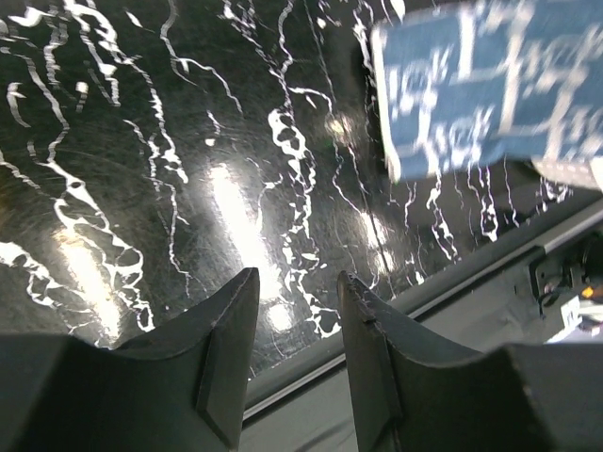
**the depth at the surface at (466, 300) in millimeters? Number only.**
395

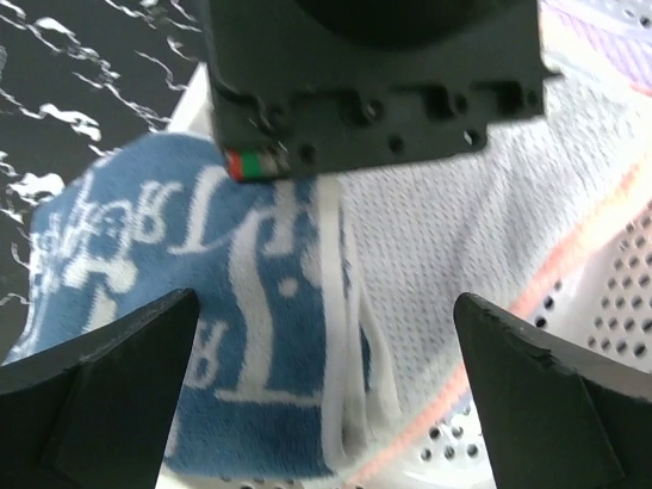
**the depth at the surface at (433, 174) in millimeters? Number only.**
234

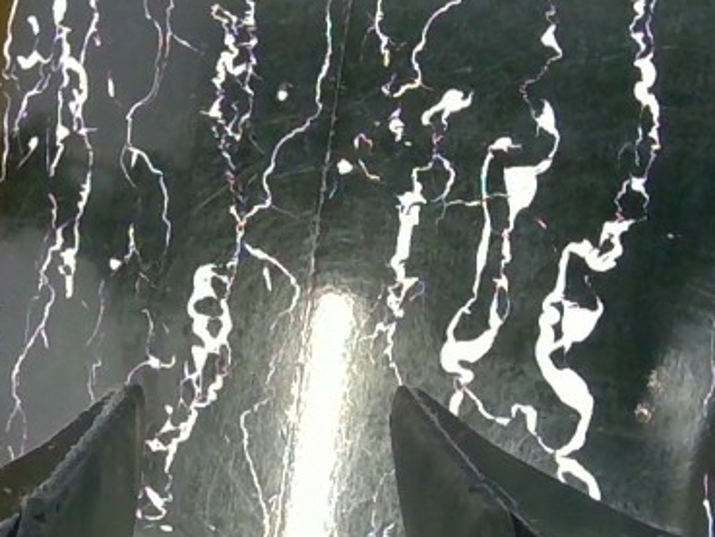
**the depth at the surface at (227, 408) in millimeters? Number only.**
371

